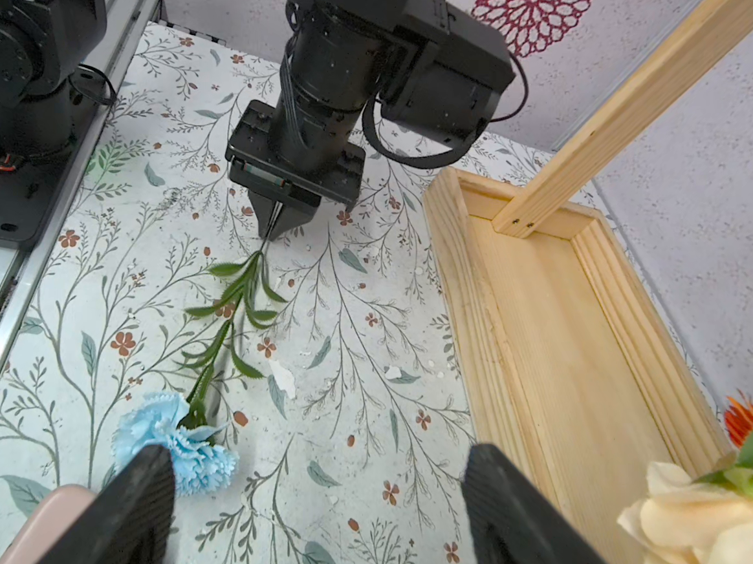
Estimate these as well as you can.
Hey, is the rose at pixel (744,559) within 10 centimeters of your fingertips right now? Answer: no
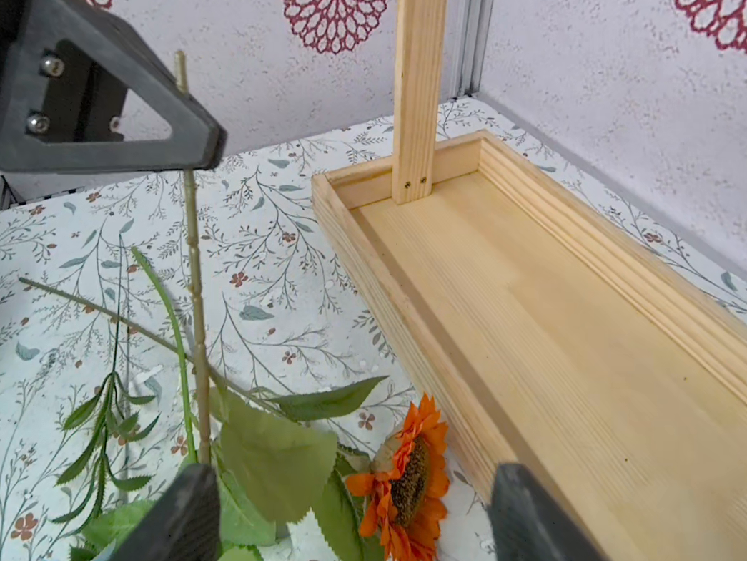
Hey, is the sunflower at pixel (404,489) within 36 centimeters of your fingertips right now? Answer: yes
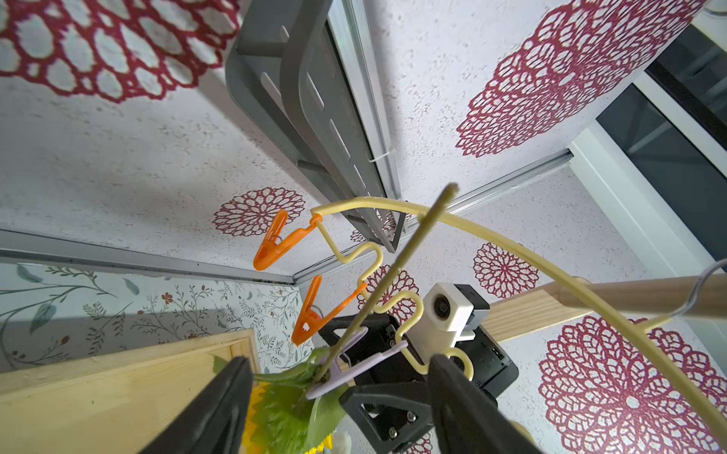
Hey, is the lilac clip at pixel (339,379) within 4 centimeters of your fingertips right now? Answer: no
